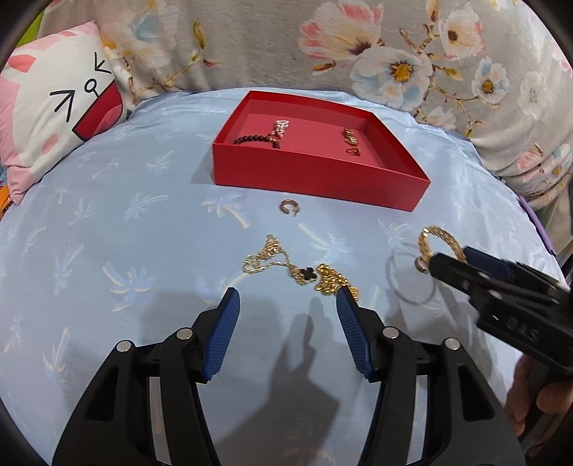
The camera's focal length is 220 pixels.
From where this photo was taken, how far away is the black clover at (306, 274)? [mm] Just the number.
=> 164
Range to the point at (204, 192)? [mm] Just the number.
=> 213
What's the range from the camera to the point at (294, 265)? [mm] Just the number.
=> 170
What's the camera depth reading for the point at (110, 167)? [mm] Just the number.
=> 224
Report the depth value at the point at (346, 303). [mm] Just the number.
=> 100
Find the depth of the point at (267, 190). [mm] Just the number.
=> 228
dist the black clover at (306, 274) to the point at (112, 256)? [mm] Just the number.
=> 164
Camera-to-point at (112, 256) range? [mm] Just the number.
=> 143
